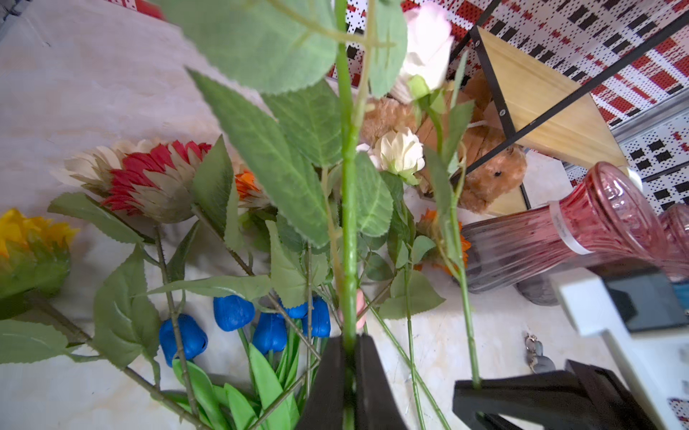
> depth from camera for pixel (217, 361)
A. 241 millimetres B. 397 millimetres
A.
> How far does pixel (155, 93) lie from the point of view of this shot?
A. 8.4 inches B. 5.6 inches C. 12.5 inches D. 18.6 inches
C.
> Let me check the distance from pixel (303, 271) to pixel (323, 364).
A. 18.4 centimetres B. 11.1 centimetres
A.
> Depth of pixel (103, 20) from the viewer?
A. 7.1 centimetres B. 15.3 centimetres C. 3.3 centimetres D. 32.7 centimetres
D.
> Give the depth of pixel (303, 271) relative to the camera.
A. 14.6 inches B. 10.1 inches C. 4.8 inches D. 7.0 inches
B.
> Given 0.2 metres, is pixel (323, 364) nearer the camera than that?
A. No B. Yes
B.
